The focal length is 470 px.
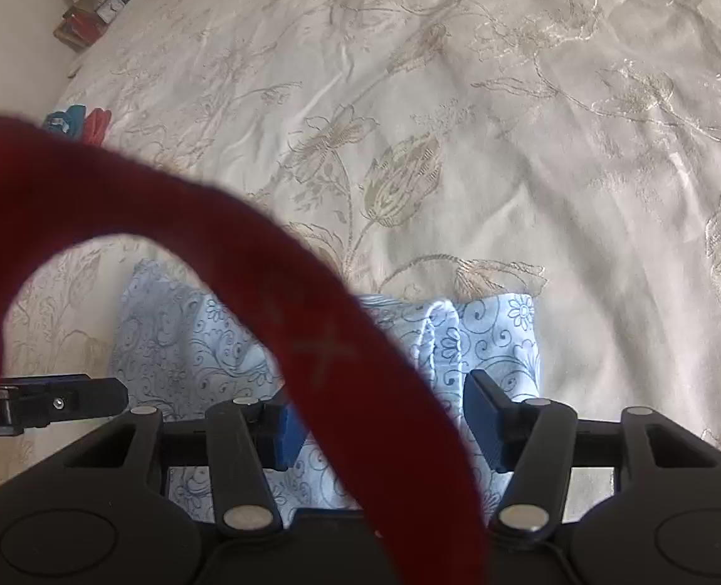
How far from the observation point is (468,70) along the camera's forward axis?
275 mm

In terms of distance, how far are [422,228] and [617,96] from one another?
0.135 m

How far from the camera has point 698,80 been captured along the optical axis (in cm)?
19.1

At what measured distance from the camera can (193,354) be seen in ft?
0.863

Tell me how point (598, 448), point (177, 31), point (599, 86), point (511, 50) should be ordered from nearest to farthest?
point (598, 448) → point (599, 86) → point (511, 50) → point (177, 31)

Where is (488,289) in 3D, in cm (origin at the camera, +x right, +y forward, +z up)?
(6.0, 21.4, 0.1)

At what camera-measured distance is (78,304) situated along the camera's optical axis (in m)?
0.395

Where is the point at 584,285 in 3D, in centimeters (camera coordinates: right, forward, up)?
(9.9, 19.1, 0.2)

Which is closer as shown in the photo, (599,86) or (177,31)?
(599,86)

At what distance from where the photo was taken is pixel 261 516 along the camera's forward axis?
0.060m

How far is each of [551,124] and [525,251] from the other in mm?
78

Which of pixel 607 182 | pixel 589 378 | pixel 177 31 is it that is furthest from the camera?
pixel 177 31

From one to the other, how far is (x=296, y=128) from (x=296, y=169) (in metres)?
0.044

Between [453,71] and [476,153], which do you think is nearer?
[476,153]

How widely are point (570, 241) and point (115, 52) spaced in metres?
0.988

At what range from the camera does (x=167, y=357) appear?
0.905 ft

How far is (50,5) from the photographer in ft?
4.471

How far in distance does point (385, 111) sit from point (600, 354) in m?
0.206

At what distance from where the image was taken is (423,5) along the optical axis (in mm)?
342

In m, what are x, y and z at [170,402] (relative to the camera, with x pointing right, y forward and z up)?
(-0.115, 0.261, -0.066)

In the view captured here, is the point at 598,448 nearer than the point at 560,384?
Yes

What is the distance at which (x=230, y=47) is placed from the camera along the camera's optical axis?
1.594ft

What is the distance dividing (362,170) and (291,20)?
0.278 meters
